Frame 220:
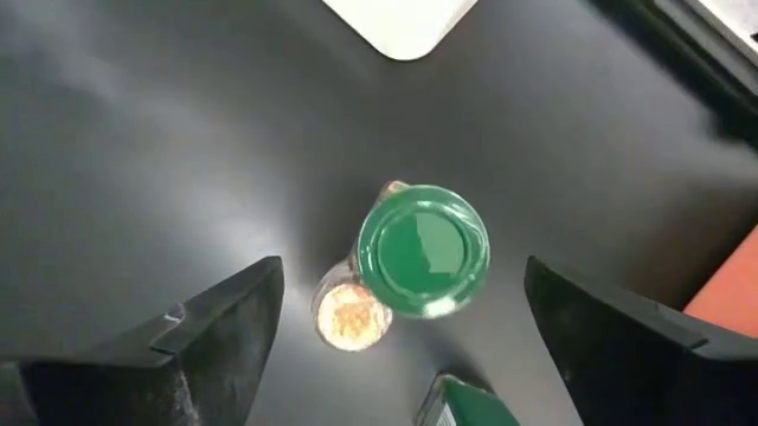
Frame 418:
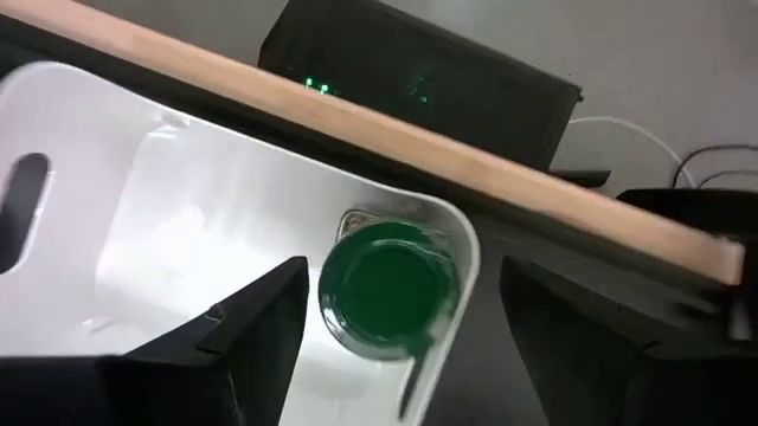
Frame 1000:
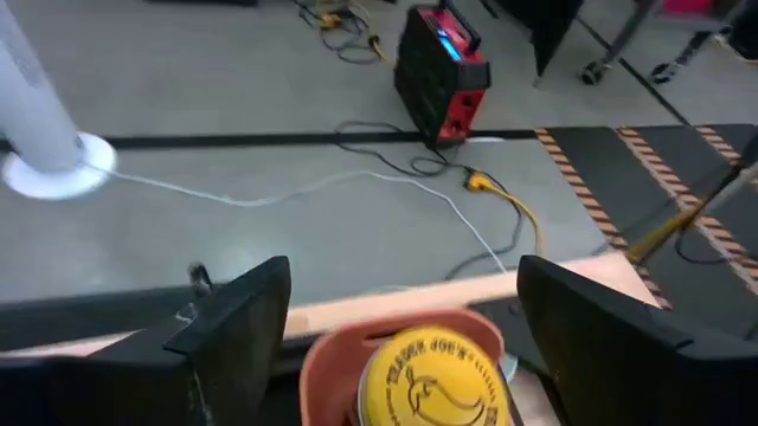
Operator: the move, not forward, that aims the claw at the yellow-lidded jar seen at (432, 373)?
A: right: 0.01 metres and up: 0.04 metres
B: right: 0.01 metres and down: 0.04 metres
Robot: B
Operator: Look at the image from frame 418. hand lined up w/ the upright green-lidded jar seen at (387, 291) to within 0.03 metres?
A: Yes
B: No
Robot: A
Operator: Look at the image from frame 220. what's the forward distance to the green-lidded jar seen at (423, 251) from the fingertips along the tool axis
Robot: 0.02 metres
